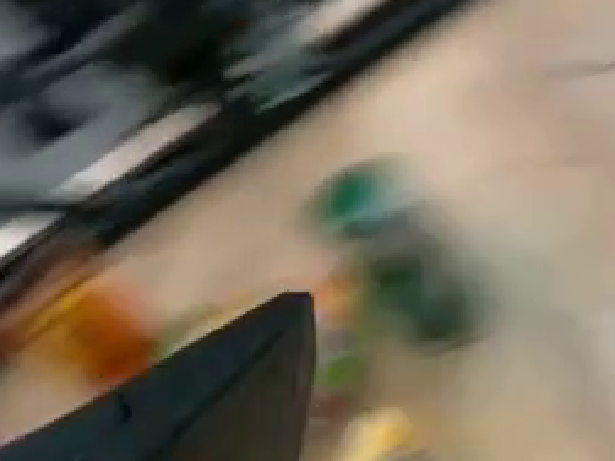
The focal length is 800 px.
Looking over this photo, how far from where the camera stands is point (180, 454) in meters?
0.070

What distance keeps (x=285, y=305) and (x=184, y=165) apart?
65.1cm

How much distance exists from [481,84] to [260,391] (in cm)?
53.6

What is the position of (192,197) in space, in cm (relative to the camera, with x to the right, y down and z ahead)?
(-9.9, -3.1, 73.7)

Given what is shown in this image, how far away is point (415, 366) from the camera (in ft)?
1.431

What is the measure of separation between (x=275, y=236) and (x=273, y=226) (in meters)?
0.016

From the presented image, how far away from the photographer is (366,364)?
1.372ft

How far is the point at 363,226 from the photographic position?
14.78 inches

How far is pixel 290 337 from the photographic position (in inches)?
3.75

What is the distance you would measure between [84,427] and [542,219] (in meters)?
0.414

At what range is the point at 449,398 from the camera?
1.336 feet

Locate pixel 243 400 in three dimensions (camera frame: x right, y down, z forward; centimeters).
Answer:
(-0.6, 1.7, 8.3)

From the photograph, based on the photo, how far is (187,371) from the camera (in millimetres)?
82

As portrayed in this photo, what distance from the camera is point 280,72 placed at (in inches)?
28.05

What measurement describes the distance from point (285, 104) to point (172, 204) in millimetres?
135

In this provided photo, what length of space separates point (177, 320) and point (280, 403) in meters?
0.527

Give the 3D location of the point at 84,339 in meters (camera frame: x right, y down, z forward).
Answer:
(-0.130, 0.064, 0.509)

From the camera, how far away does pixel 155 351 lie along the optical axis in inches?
20.93
